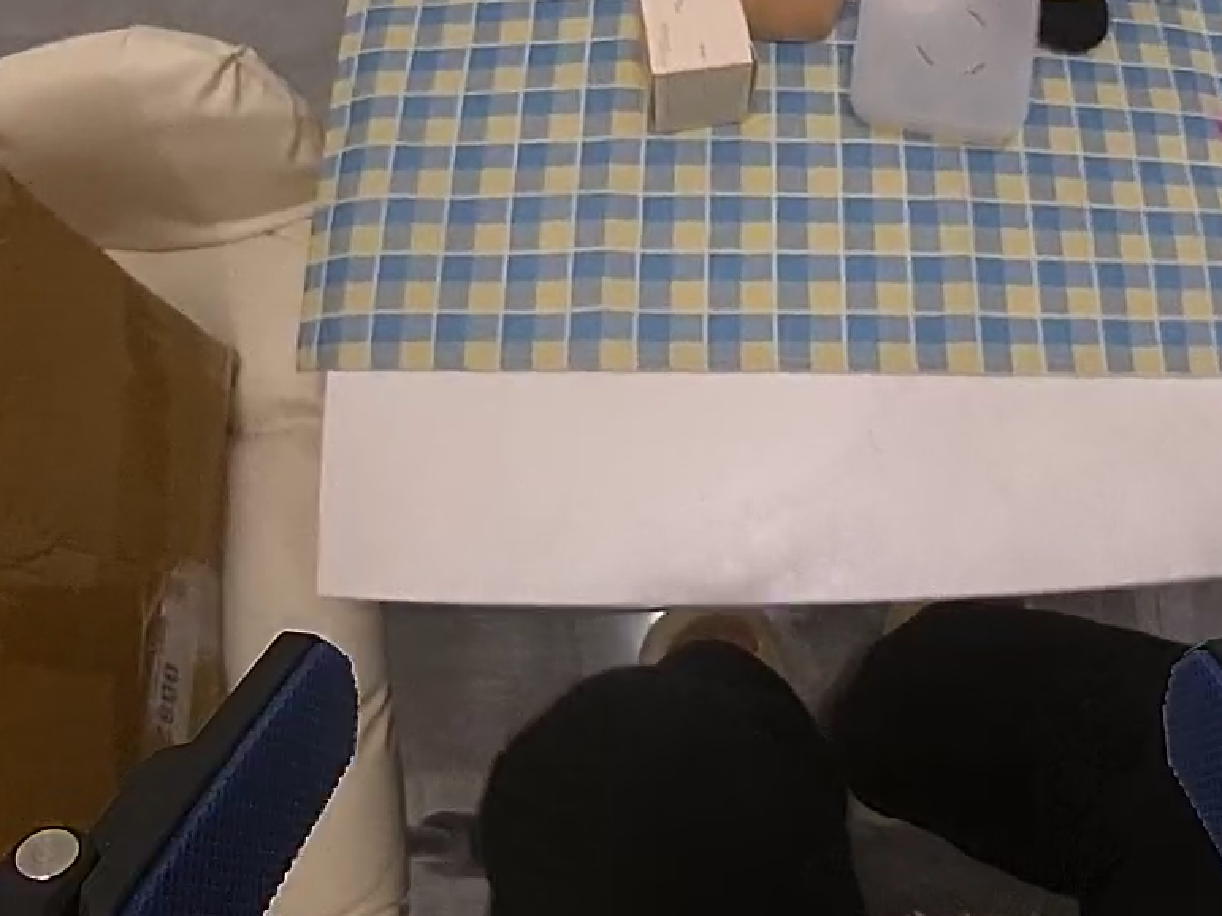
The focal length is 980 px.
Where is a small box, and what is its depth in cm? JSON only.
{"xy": [698, 70], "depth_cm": 38.6}
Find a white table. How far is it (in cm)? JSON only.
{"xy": [877, 471], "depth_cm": 40.1}
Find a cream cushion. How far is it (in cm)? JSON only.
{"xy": [132, 138], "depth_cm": 38.0}
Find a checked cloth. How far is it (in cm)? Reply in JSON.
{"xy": [877, 249], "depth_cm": 42.4}
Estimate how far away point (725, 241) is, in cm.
42.1
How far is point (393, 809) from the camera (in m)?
0.428
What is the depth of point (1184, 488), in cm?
40.6
